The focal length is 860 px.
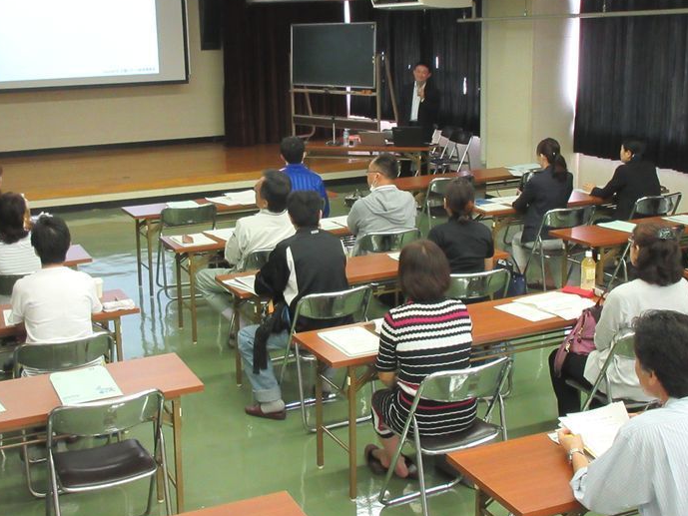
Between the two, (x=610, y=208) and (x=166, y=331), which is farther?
(x=610, y=208)

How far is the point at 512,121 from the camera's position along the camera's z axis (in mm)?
9514

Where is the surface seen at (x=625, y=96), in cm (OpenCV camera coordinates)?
(281, -162, 857)

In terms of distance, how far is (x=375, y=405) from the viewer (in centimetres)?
360

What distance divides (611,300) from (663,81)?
17.4 ft

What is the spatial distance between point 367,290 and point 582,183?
583 cm

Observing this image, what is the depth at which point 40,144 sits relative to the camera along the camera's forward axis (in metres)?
11.6

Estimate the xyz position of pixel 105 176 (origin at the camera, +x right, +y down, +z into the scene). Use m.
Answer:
(-2.86, -0.98, 10.21)

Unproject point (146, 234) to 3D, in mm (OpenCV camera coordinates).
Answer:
(-1502, -182, 6485)

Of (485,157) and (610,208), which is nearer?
(610,208)

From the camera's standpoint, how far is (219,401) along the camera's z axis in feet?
15.5

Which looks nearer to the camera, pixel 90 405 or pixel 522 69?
pixel 90 405

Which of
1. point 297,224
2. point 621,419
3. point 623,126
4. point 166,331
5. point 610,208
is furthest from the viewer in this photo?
point 623,126

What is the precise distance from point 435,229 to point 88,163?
7.36 m

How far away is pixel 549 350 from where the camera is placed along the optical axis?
214 inches

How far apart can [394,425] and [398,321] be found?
45 centimetres

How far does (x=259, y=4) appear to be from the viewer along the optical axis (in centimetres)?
1218

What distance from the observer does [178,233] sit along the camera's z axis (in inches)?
343

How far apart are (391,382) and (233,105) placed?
9.48m

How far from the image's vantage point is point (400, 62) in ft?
38.7

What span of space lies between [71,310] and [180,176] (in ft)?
21.6

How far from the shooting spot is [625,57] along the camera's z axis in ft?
27.9

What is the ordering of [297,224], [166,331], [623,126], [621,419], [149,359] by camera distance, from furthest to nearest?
[623,126] > [166,331] > [297,224] > [149,359] > [621,419]
